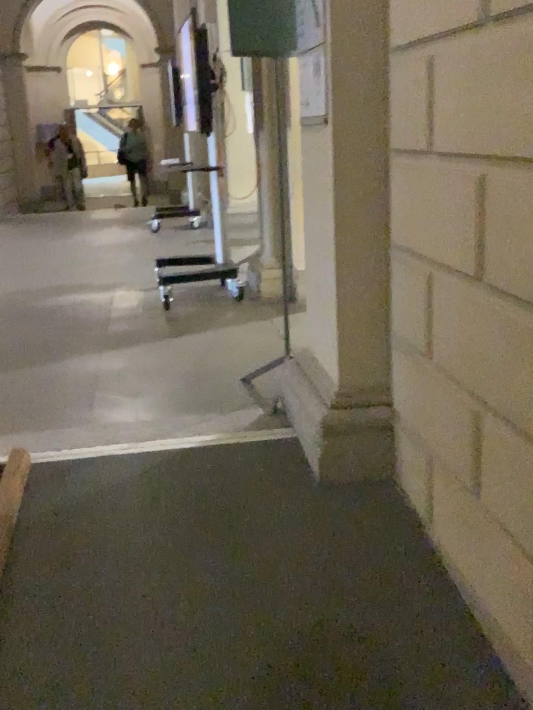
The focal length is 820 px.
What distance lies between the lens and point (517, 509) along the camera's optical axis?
1.79 metres

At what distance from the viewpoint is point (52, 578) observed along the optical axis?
233 cm

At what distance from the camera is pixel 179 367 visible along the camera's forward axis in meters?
4.03

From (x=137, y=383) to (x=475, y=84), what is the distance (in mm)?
2433

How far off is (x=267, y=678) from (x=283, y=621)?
20 cm

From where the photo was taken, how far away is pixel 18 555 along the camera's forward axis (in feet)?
7.95

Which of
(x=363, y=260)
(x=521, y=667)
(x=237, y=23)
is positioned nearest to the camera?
(x=521, y=667)

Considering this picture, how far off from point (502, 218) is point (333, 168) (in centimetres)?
94

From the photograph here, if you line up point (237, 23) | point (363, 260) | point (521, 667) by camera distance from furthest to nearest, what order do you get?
point (237, 23)
point (363, 260)
point (521, 667)

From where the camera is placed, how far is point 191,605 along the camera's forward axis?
2.21 meters

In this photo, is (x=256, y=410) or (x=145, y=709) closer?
(x=145, y=709)

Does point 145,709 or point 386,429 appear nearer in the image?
point 145,709

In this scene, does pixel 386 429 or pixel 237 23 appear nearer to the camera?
pixel 386 429

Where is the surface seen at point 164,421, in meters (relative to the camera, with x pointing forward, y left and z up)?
(3.36, 0.42, -0.27)

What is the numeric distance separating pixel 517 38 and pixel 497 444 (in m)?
0.87

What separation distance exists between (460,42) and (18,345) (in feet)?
11.0

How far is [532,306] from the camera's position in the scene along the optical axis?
5.33 feet

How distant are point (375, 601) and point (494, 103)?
1.29 m

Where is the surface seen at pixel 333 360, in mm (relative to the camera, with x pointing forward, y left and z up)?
(2758, -223, -18)

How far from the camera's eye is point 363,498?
2686 millimetres

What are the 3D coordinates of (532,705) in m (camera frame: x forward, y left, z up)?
(1.82, -0.57, -0.75)

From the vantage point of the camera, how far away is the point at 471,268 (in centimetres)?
192

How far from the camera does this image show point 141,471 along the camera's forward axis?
2.92 metres
